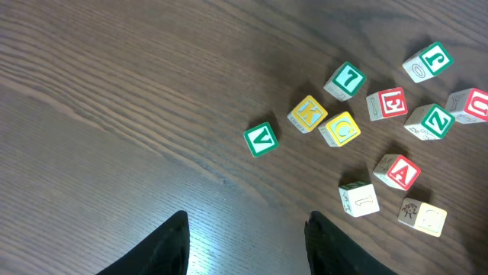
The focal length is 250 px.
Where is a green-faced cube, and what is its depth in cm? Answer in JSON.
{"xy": [429, 122], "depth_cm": 27.2}
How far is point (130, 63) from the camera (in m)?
0.30
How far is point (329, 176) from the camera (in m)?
0.30
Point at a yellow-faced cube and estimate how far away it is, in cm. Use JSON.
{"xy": [307, 114], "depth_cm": 27.1}
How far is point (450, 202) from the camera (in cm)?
29.8
